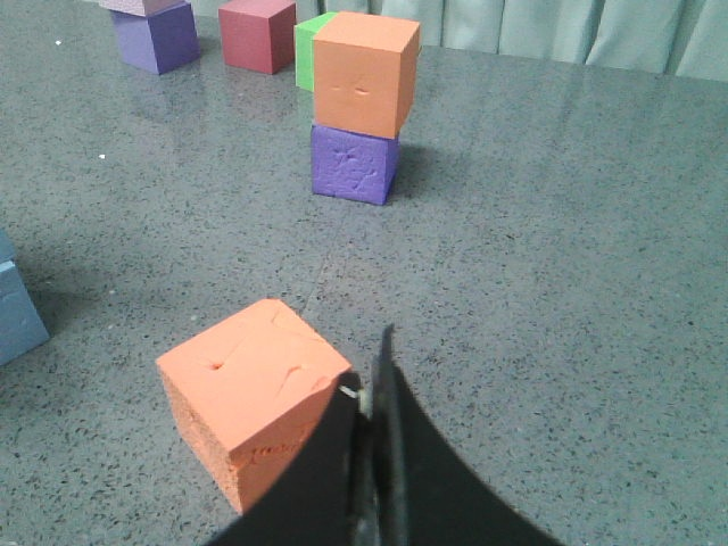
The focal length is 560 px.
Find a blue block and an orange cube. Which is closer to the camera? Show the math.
Blue block: at (24, 332), depth ≈ 31.3 cm
Orange cube: at (365, 54), depth ≈ 36.4 cm
Depths: 31.3 < 36.4
Closer: blue block
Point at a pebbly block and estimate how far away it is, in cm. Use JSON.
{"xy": [353, 164], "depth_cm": 42.0}
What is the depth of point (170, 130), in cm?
51.4
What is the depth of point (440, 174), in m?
0.475
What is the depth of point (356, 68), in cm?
37.2
